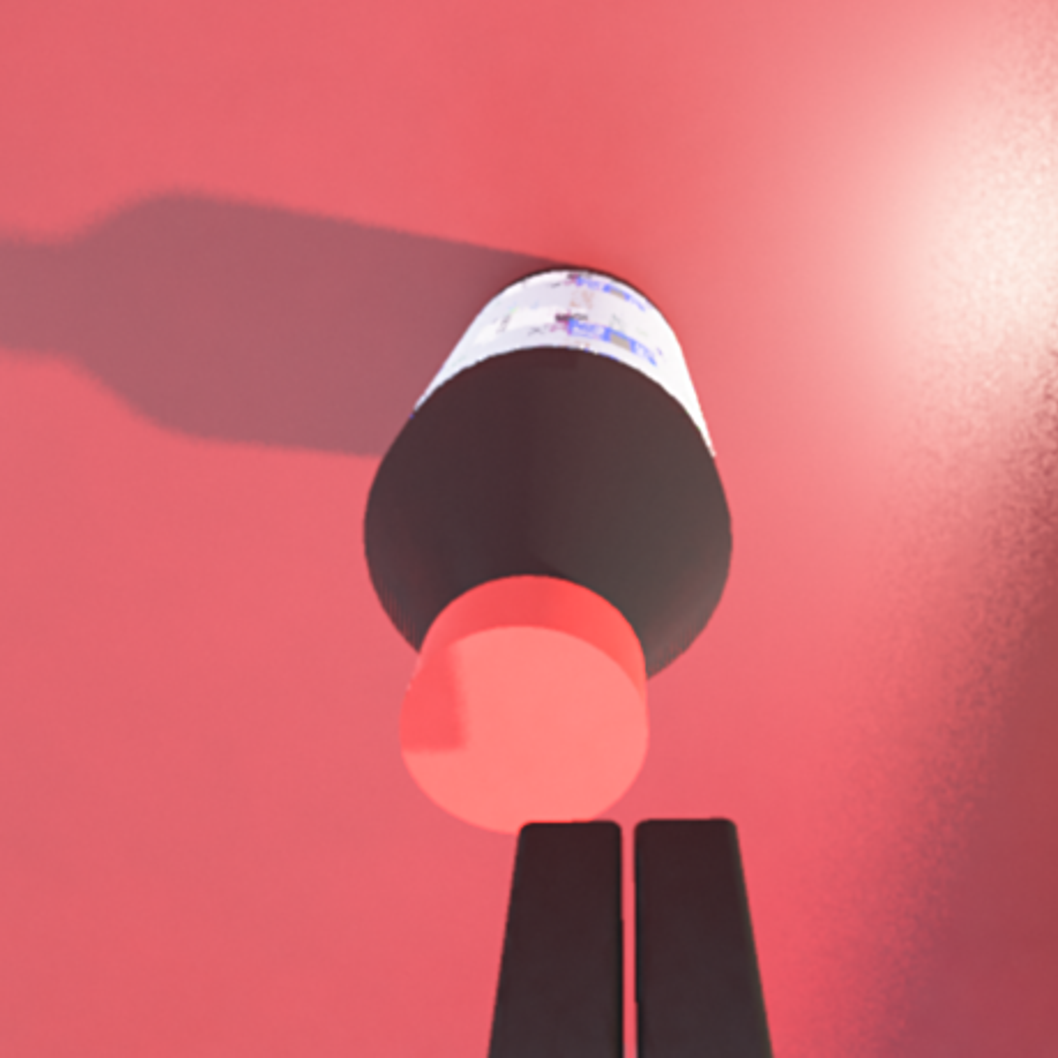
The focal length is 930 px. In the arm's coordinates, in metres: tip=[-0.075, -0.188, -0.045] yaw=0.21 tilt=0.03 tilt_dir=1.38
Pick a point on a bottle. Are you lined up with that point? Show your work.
Bottle: at (549, 508)
Where the gripper would land: (623, 706)
Offset right in the image ~ -0.010 m
Offset up in the image ~ 0.014 m
Image right, in the arm's axes = (cos(yaw), sin(yaw)) = (cos(0.21), sin(0.21)) = (0.978, 0.208)
Image up, in the arm's axes = (-sin(yaw), cos(yaw)) = (-0.208, 0.978)
Move = offset right * image right + offset up * image up = -0.010 * (0.978, 0.208) + 0.014 * (-0.208, 0.978) = (-0.013, 0.012) m
Goal = tip + move = (-0.075, -0.188) + (-0.013, 0.012) = (-0.088, -0.176) m
Distance to move = sqrt((-0.013)**2 + 0.012**2) = 0.018 m
Lined up (within 0.02 m)? 0.018 < 0.02, so yes
